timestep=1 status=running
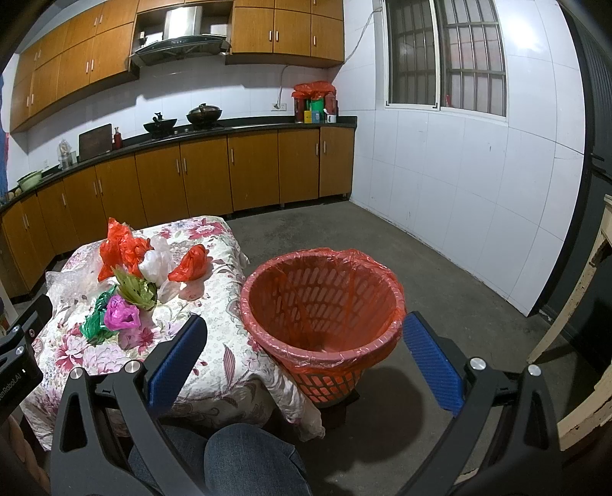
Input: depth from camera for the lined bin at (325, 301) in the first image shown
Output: The depth is 21.8 in.
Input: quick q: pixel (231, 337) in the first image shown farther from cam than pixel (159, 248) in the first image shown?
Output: no
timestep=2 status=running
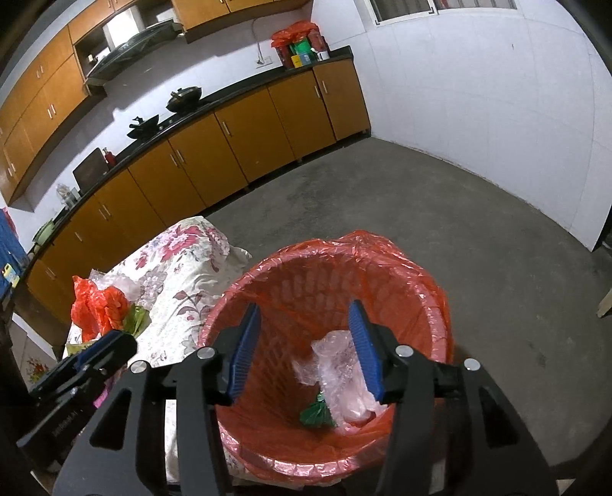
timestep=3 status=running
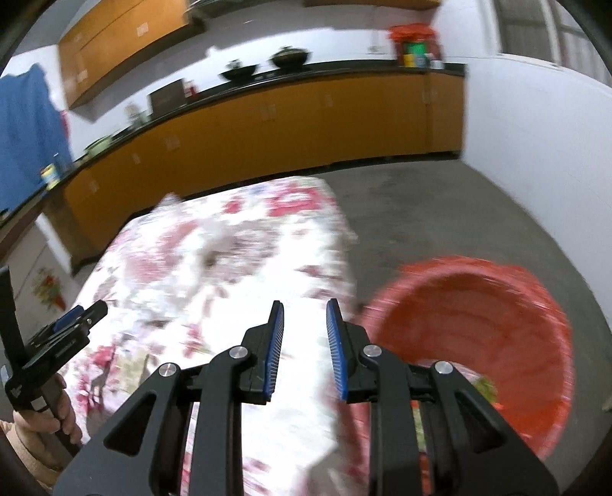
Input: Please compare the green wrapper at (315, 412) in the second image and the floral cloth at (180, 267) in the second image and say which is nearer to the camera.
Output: Closer: the green wrapper
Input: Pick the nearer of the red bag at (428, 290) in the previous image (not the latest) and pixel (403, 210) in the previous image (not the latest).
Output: The red bag at (428, 290) in the previous image (not the latest) sits closer.
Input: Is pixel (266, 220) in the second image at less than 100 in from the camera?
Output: yes
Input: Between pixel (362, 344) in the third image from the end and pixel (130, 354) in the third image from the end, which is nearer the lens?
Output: Pixel (130, 354) in the third image from the end is closer.
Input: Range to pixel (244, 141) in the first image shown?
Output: About 66.9 in from the camera.
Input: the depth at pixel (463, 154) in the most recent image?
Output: Maybe 62.4 in.
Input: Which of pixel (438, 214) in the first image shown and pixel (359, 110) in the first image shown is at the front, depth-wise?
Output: I'd say pixel (438, 214) in the first image shown.
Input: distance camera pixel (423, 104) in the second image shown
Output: It's 45.6 in away.
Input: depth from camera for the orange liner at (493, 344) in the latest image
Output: That's 10.0 in.
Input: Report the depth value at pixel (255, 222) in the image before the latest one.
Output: Approximately 57.7 in.
